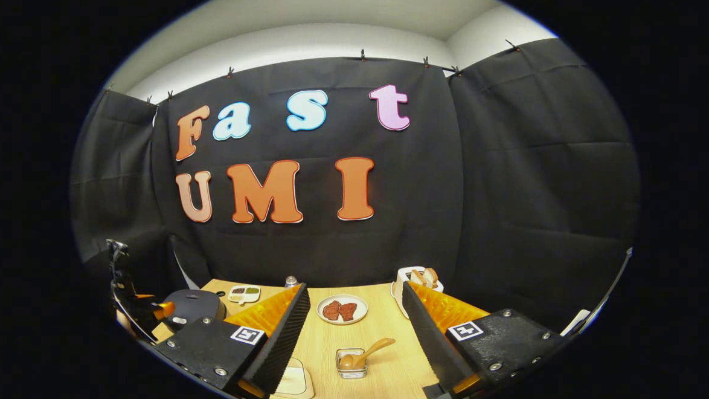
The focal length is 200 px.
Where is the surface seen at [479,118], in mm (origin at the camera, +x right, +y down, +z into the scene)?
(626, -458, 732)

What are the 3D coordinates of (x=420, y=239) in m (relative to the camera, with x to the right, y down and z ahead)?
(0.327, 0.224, 0.898)

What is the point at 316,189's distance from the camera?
820mm

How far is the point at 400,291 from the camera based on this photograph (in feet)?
2.105

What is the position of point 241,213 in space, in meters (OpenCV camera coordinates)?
(-0.535, 0.073, 0.792)

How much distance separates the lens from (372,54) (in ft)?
2.518

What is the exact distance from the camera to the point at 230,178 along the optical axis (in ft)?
2.523

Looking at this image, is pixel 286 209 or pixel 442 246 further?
pixel 442 246

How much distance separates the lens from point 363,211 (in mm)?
853

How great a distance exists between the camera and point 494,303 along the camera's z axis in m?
0.585

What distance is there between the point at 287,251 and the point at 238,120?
767mm

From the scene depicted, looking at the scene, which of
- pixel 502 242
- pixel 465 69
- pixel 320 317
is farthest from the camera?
pixel 465 69

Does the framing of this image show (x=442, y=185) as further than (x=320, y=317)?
Yes

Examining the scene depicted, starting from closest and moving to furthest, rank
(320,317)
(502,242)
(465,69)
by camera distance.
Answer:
(320,317)
(502,242)
(465,69)

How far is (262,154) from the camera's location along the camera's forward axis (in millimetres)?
772

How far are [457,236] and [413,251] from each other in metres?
0.271

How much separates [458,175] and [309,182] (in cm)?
72.9

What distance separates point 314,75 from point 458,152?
0.845m

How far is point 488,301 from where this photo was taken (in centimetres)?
62.2

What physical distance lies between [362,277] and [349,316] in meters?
0.322

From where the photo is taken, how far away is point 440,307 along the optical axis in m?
0.096

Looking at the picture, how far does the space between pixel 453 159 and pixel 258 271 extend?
1201mm

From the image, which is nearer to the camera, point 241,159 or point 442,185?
point 241,159
